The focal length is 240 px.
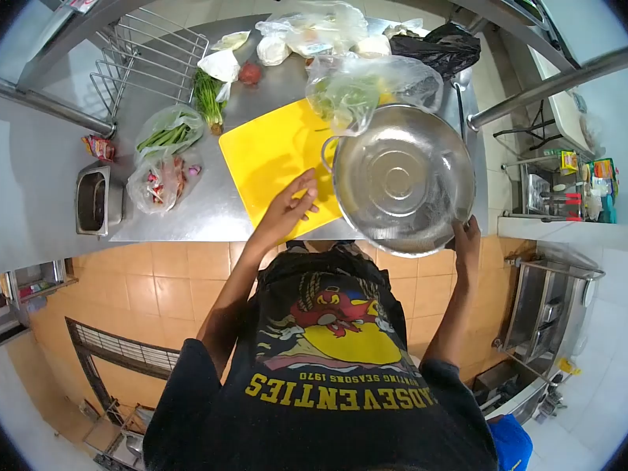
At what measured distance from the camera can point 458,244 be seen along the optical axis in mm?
411

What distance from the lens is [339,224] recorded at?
56.0 centimetres

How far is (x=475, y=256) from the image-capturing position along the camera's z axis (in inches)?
15.24

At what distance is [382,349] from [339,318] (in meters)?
0.086

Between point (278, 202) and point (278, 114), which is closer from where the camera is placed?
point (278, 202)

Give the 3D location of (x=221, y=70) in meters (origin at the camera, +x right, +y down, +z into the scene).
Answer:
(-0.224, -0.399, 0.451)

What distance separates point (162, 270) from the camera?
137.4 centimetres

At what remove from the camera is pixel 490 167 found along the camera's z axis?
1458 mm

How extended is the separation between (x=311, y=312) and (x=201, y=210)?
0.371 metres

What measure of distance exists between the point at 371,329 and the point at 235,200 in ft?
1.368

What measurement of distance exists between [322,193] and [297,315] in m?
0.284

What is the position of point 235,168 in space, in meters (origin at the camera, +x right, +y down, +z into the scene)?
(-0.180, -0.153, 0.519)

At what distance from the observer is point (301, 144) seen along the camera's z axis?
0.523 m

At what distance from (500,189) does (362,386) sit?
1.991m

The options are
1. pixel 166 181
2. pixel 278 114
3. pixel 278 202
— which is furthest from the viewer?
pixel 278 114

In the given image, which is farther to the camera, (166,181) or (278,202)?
(166,181)

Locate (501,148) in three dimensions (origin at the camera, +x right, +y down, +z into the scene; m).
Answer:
(1.544, -0.720, 1.444)

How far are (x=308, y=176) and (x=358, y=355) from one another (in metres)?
0.307

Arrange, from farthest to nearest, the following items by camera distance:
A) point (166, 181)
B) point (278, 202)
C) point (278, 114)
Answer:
point (278, 114), point (166, 181), point (278, 202)

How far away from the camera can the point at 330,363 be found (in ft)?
0.796

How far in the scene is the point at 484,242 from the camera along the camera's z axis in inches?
58.85

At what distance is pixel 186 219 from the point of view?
540mm
